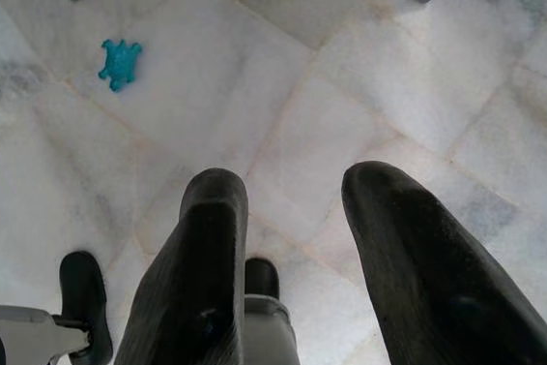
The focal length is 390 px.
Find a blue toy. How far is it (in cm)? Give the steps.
Position in the image: (118, 62)
Opposite edges: (116, 91), (123, 40)
Span in pixels = √((123 − 116)² + (91 − 40)²) = 51 px
True span ≈ 9.0 cm
Distance from the camera = focal length × true span / span in pixels = 390 × 9.0 / 51 = 68.8 cm
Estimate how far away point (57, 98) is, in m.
0.695
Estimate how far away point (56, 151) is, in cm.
68.5
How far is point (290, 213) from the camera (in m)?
0.644
